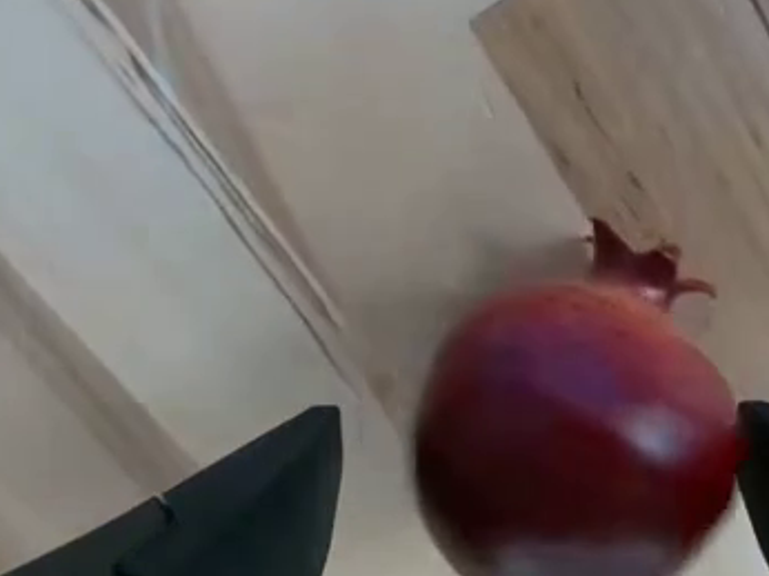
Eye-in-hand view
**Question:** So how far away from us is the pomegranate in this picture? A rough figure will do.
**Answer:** approx. 9 cm

